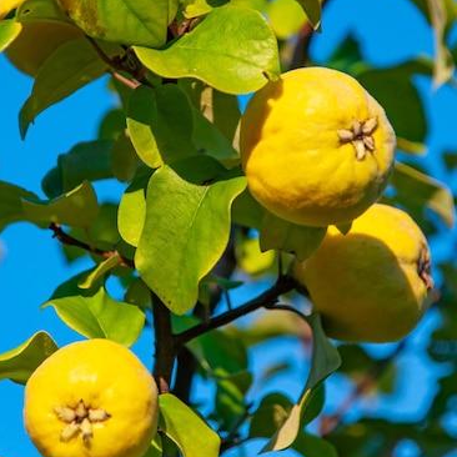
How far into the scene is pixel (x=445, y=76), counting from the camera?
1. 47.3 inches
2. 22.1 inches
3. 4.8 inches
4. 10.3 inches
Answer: 1
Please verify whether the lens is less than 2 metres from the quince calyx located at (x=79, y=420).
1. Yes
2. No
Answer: 1
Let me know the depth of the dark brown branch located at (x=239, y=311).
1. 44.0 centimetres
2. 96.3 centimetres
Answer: 2
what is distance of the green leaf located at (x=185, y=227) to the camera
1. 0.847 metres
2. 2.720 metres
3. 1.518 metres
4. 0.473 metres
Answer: 1
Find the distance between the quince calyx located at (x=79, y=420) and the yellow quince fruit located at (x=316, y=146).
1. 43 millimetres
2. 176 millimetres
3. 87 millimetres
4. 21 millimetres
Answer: 2
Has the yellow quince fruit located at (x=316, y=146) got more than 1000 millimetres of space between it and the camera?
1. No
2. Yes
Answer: 1
